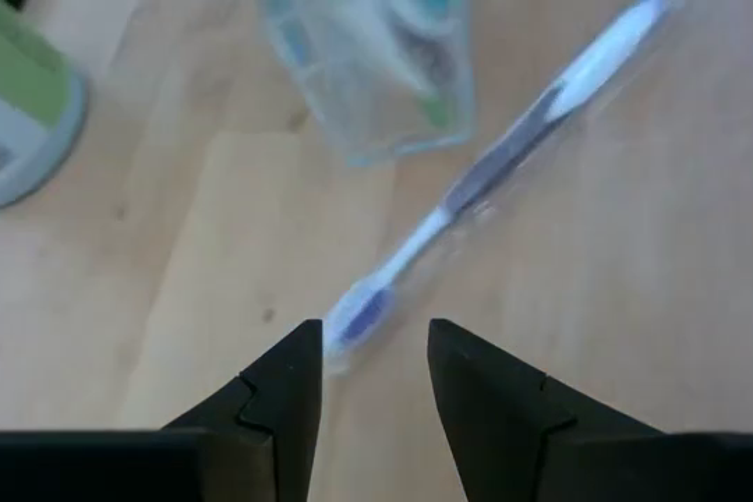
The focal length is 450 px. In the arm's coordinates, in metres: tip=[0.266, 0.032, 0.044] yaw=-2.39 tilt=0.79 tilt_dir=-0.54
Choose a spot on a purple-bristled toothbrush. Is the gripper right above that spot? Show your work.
Purple-bristled toothbrush: pixel (363, 308)
Spot straight below the gripper: (402, 368)
Offset right in the picture ≈ -0.013 m
Offset up in the picture ≈ 0.022 m
Picture right, in the arm's axes = (cos(yaw), sin(yaw)) = (cos(-2.39), sin(-2.39)) = (-0.731, -0.683)
Picture up, in the arm's axes = (-sin(yaw), cos(yaw)) = (0.683, -0.731)
Move = offset right × picture right + offset up × picture up = -0.013 × (-0.731, -0.683) + 0.022 × (0.683, -0.731) = (0.025, -0.007) m
Target = tip + move = (0.266, 0.032) + (0.025, -0.007) = (0.291, 0.025) m
Length of the move = √(0.025² + (-0.007)²) = 0.026 m
Lined up (within 0.02 m)? 0.026 ≥ 0.02, so no
